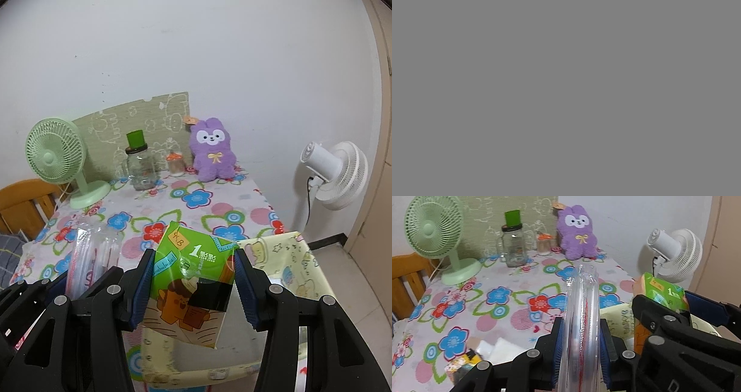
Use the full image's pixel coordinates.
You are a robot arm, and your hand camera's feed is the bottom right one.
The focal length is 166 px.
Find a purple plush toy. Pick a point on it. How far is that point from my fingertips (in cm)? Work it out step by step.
Where the fingertips would meet: at (578, 322), depth ≈ 13.1 cm
Purple plush toy: at (577, 234), depth ≈ 56.7 cm
Ahead = object depth - fingertip depth = 56.7 - 13.1 = 43.6 cm
Right of the fingertips ≈ -0.5 cm
Down from the fingertips ≈ -19.4 cm
Distance = √(ahead² + right² + down²) = √(43.6² + (-0.5)² + (-19.4)²) = 47.7 cm
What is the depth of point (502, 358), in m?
0.21
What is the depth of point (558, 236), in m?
0.68
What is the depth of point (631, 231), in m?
0.78
